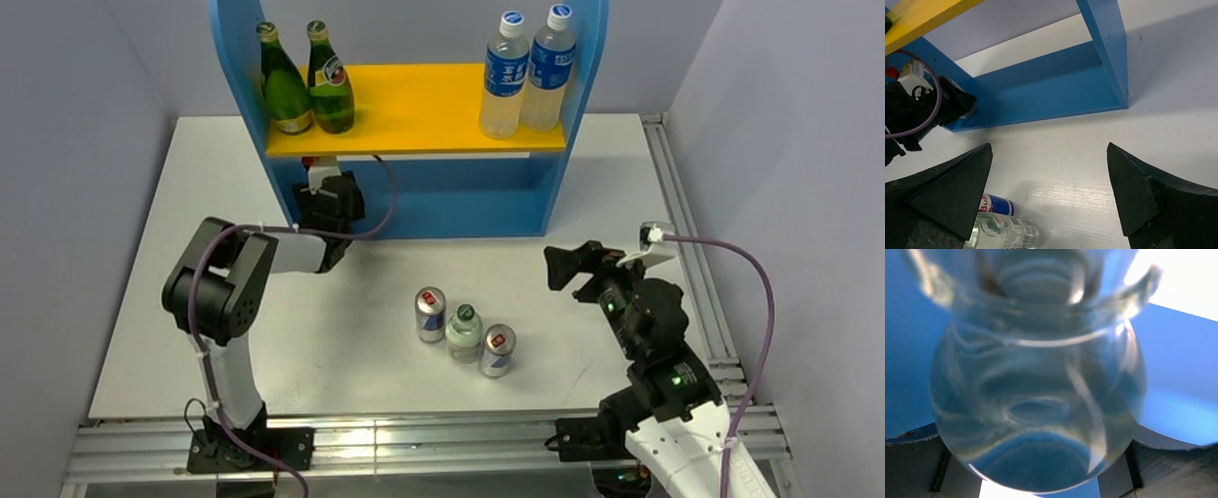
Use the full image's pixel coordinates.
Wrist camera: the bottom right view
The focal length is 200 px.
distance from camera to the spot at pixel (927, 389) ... 18cm.
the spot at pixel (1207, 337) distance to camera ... 20cm.
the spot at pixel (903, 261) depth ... 22cm.
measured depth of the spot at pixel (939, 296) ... 21cm.
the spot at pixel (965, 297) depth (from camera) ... 22cm.
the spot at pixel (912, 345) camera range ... 19cm.
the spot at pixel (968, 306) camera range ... 22cm.
